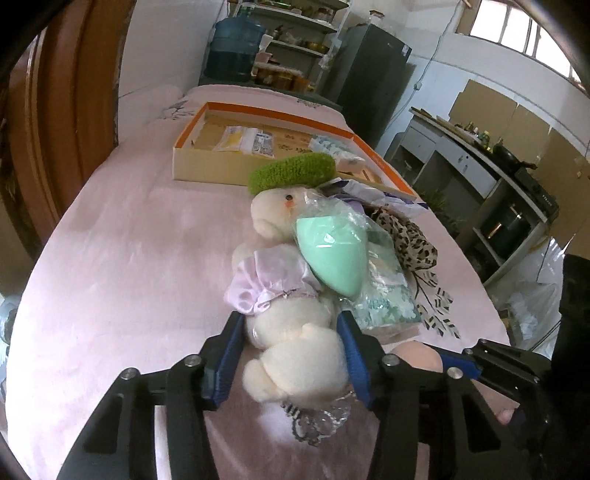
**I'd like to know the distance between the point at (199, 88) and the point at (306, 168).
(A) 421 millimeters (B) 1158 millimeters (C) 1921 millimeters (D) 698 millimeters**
D

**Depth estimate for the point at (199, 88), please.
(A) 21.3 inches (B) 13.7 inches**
A

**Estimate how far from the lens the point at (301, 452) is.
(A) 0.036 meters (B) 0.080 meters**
B

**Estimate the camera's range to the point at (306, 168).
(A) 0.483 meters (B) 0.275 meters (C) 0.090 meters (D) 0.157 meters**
D

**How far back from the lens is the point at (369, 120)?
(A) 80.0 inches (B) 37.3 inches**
A

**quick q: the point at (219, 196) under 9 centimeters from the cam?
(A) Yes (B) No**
B

